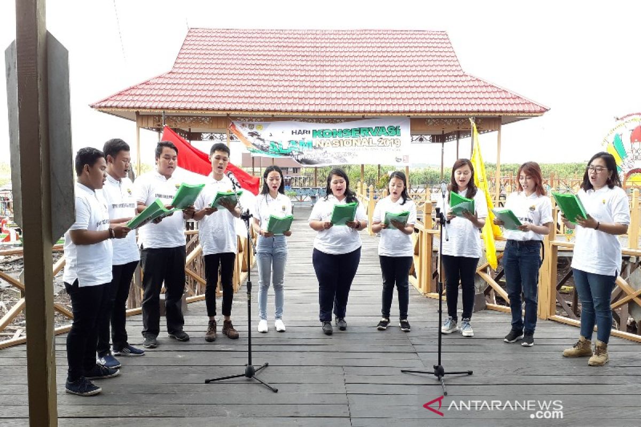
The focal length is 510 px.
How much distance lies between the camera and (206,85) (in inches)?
488

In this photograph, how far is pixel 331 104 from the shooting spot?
11.7m

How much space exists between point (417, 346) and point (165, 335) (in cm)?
235

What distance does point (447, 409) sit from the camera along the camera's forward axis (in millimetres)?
3330

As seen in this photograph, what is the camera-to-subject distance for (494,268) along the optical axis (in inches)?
226

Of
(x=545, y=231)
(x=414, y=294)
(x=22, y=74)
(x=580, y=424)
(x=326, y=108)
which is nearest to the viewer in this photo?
(x=22, y=74)

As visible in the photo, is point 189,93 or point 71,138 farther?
point 189,93

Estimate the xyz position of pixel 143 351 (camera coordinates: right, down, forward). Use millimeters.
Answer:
(-1487, 1163, 4316)

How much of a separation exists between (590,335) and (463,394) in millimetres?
1456

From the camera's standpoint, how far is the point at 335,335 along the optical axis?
4.91 m

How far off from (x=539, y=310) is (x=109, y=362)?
14.2 ft

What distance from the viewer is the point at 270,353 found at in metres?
4.39

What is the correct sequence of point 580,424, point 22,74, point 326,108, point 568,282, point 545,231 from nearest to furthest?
point 22,74
point 580,424
point 545,231
point 326,108
point 568,282

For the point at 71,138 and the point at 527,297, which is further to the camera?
the point at 527,297

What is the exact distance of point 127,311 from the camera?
218 inches

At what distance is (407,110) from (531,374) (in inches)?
331

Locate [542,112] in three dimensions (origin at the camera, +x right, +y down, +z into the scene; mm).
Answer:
(4946, -2250, 11391)

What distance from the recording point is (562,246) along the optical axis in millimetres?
5285

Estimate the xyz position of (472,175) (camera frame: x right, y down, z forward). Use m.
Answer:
(1.39, -0.35, 4.69)

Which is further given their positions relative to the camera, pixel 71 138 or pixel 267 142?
pixel 267 142

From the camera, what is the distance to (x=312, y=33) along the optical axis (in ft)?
51.5

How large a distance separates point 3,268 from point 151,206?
52.1 ft

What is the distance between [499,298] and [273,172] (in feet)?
23.8
